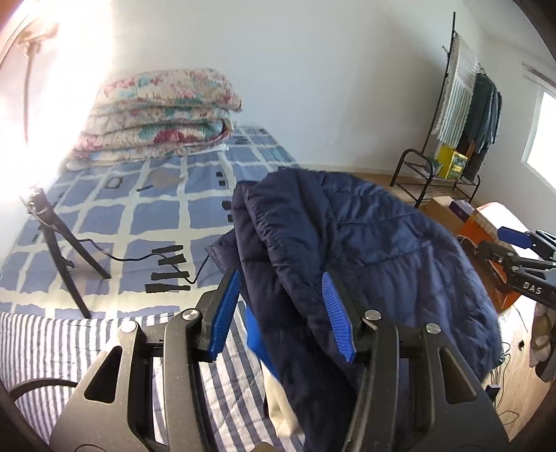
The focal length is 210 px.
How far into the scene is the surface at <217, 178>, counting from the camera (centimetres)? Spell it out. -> sixty-two centimetres
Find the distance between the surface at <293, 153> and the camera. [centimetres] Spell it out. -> one hundred forty centimetres
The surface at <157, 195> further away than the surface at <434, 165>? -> nope
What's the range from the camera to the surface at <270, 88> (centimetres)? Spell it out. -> one hundred eight centimetres
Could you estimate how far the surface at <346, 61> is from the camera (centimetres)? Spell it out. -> one hundred six centimetres
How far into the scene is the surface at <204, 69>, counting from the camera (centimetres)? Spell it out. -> fifty-nine centimetres
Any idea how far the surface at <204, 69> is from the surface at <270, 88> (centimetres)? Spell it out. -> fifty-nine centimetres
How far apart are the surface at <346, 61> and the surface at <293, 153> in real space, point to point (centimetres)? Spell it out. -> seventy-six centimetres
